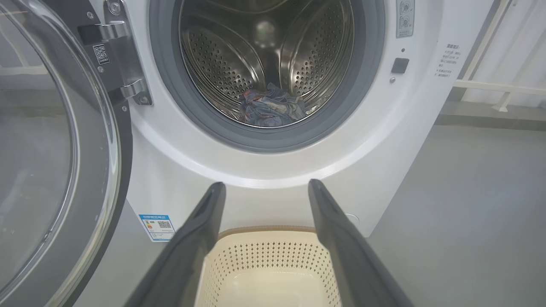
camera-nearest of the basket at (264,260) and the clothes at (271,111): basket
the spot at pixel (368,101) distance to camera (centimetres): 33.0
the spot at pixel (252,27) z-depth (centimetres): 55.9
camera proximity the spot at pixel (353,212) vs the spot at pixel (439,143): spot at pixel (353,212)
